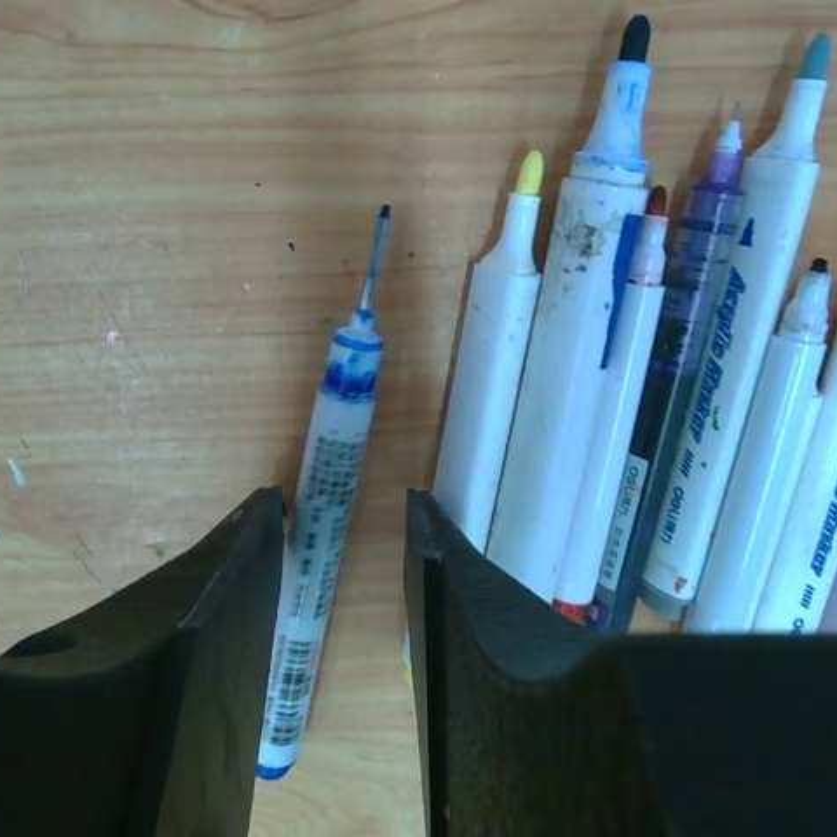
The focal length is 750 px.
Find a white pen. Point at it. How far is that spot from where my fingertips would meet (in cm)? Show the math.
Where the fingertips would meet: at (343, 512), depth ≈ 14.9 cm
White pen: at (789, 400), depth ≈ 13.8 cm
Ahead = object depth − fingertip depth = 13.8 − 14.9 = -1.1 cm
Right of the fingertips ≈ 8.3 cm
Down from the fingertips ≈ -2.2 cm
Total distance = √(ahead² + right² + down²) = √((-1.1)² + 8.3² + (-2.2)²) = 8.7 cm
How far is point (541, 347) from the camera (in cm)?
13.7
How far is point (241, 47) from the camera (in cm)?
12.8
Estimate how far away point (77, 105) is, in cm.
13.0
